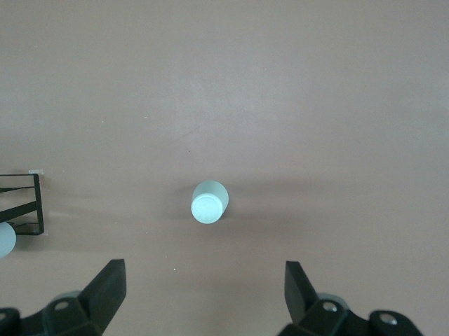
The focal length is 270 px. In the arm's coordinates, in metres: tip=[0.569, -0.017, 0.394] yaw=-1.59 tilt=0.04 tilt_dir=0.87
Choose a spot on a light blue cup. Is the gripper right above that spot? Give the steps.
Light blue cup: at (211, 197)
Where the gripper would land: (225, 180)
Error right in the image ≈ -0.022 m
Error up in the image ≈ -0.018 m
Image right, in the arm's axes = (cos(yaw), sin(yaw)) = (cos(-1.59), sin(-1.59)) = (-0.019, -1.000)
Image up, in the arm's axes = (-sin(yaw), cos(yaw)) = (1.000, -0.019)
Move = error right * image right + error up * image up = -0.022 * (-0.019, -1.000) + (-0.018) * (1.000, -0.019) = (-0.018, 0.022) m
Target = tip + move = (0.569, -0.017) + (-0.018, 0.022) = (0.551, 0.005) m
Length of the move = sqrt((-0.018)^2 + 0.022^2) = 0.028 m
Lined up (within 0.02 m)? 0.028 >= 0.02, so no
